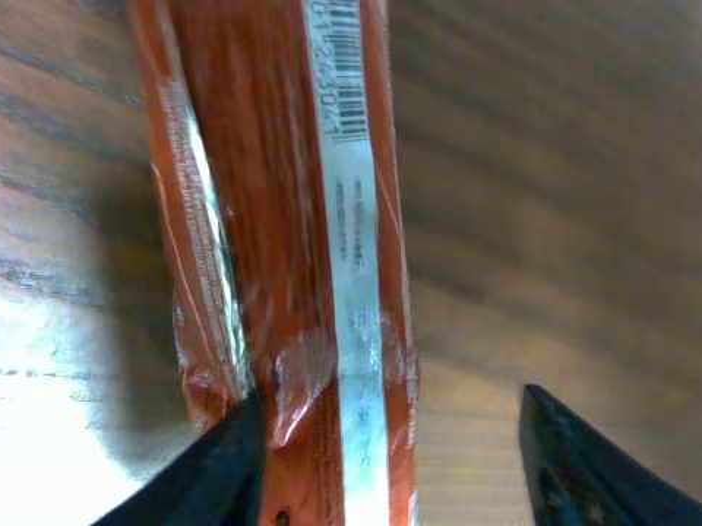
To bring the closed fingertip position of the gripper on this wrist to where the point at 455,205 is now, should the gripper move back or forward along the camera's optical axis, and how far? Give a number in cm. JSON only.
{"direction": "forward", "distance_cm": 2.6}

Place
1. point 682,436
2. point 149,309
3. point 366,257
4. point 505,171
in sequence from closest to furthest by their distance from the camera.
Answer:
1. point 366,257
2. point 149,309
3. point 505,171
4. point 682,436

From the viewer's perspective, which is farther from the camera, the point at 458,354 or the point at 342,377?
the point at 458,354

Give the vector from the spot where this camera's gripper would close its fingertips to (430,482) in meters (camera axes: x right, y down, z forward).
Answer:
(0.017, 0.028, 0.038)

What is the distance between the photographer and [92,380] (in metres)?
0.101

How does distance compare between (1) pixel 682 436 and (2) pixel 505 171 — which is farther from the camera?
(1) pixel 682 436

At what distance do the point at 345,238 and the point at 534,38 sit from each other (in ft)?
0.271

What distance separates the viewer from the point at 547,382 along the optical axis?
0.141 m

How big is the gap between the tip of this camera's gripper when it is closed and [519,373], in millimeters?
61

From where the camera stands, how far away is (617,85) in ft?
0.429

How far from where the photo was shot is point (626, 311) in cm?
14.7

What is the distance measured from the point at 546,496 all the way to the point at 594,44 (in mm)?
116

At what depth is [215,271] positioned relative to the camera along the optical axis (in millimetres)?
85

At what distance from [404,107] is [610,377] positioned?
0.110m

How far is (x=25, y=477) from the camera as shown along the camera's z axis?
0.100m

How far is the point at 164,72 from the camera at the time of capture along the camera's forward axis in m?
0.084

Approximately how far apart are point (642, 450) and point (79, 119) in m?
0.193

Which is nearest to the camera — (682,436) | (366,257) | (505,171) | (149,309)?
(366,257)

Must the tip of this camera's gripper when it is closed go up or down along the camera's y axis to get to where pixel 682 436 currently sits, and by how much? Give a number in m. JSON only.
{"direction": "down", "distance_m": 0.029}

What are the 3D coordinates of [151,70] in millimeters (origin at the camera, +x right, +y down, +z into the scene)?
(-35, -34, 84)

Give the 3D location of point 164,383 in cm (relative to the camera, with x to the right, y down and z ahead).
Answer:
(-4.0, 2.6, 10.5)

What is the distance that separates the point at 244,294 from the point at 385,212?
0.028m

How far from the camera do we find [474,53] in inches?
4.53

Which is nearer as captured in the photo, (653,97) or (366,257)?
(366,257)

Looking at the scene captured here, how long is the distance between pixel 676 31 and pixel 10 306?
0.184 m

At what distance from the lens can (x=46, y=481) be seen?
0.101 metres

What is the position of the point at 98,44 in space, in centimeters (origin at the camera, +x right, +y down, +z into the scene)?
(-4.7, -4.1, 9.1)
